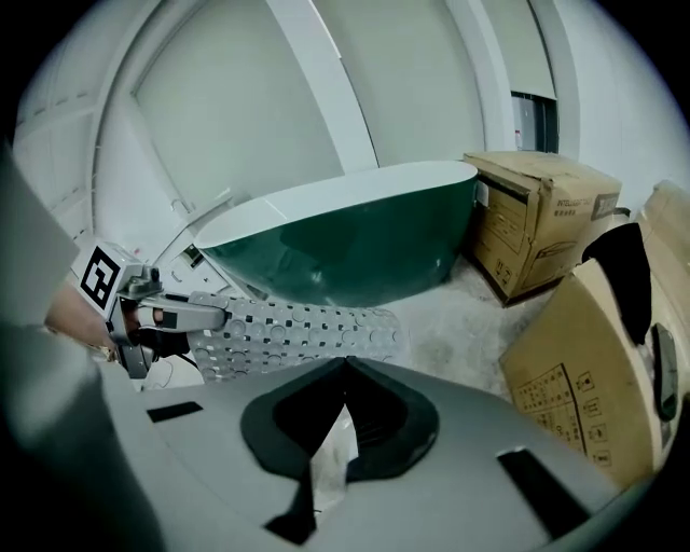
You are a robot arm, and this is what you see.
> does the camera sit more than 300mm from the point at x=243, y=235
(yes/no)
Yes.
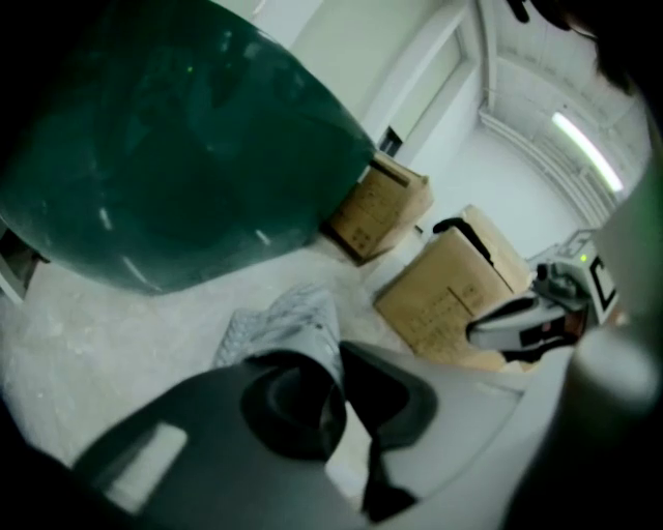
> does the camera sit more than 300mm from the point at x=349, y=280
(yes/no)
Yes.
